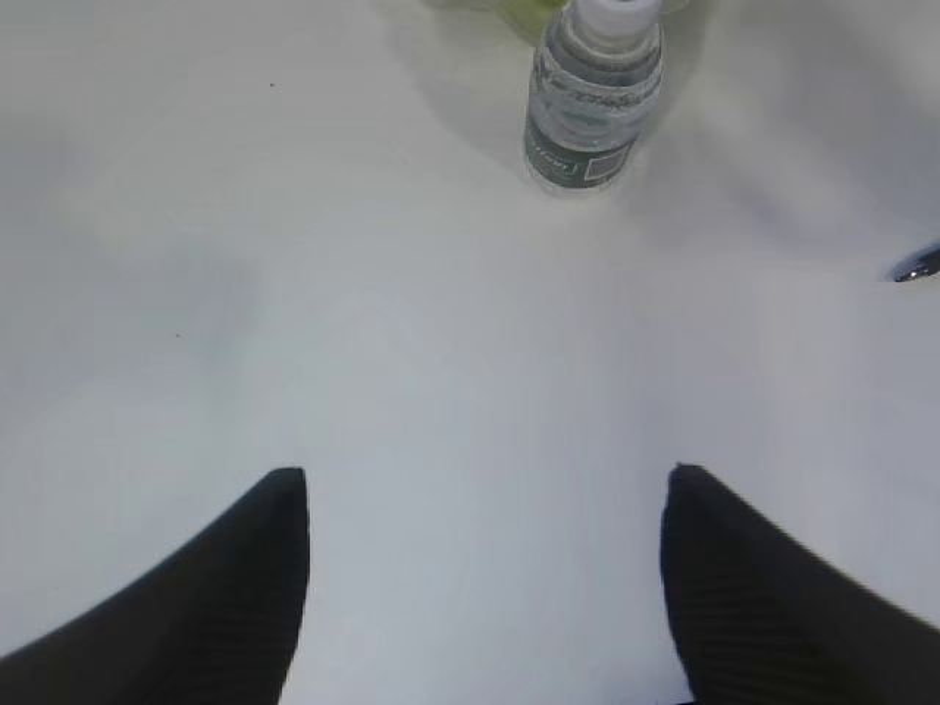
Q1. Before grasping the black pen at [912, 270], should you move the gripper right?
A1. yes

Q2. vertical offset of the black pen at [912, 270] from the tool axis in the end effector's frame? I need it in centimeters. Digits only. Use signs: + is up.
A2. -4.4

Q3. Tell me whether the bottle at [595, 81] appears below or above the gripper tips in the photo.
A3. above

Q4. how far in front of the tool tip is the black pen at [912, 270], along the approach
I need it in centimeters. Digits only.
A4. 29.6

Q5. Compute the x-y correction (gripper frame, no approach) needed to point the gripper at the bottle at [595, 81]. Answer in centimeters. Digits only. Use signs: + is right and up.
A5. 4.8, 6.1

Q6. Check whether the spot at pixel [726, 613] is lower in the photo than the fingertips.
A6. yes

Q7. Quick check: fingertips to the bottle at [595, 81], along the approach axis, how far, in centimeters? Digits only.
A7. 21.8

